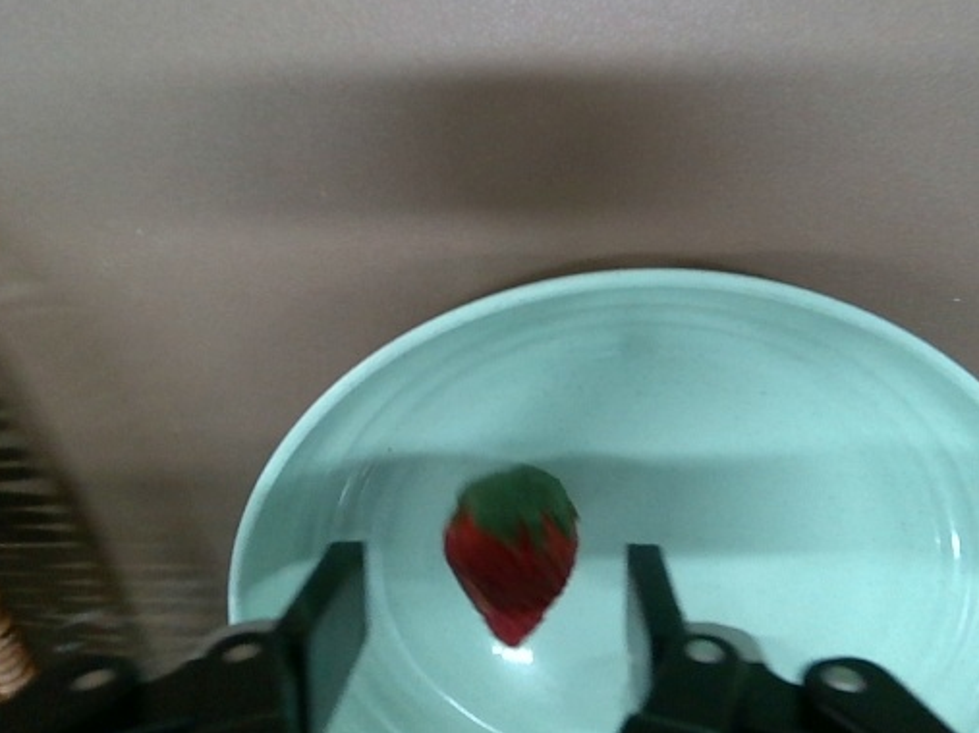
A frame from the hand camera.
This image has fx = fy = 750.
If the robot shifts sideways to the camera's left, does it go away from or toward the pale mint plate at (x=840, y=500)?
=> Away from.
In a per-half count of items, which half's total, right or left, does the pale mint plate at (x=840, y=500) add to?
=> Right.
